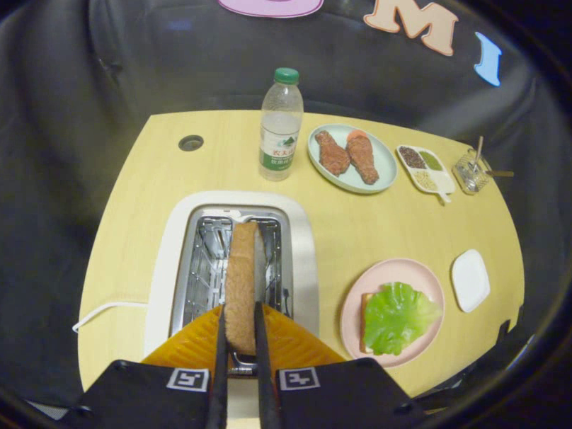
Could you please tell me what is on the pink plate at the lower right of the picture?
It is a green lettuce leaf lying on top of what looks like a slice of bread.
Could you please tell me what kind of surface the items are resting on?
The items are resting on a light, yellowish wood-toned tabletop.
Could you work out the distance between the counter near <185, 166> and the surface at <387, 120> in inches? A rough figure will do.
29
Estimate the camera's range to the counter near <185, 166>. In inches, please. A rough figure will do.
17
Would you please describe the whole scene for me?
A gripper with orange fingers is holding a slice of bread above a white toaster on a light-coloured table. Around it are a plastic bottle with a green cap, a plate of browned meat-like pieces, a sectioned dish of small foods or seasonings, and a pink plate with lettuce on bread. Dark material surrounds the table, with some colourful cut-out letters near the top.
